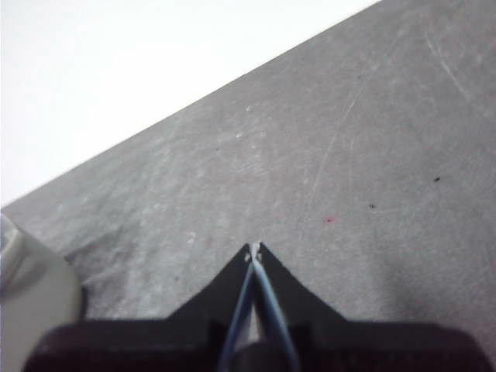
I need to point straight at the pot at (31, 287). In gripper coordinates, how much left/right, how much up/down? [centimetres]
You'd move 19.3 cm left and 12.1 cm down.
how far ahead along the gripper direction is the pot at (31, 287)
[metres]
0.137 m.
